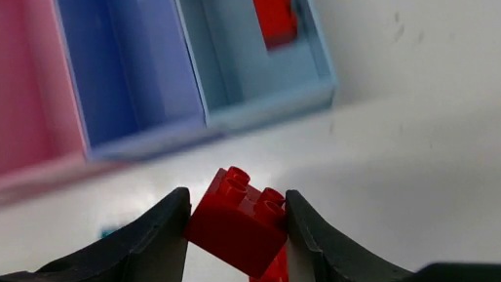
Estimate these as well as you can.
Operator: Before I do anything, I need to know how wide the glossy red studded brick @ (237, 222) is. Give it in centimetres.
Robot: 3.1
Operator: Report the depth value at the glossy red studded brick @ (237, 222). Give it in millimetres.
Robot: 128
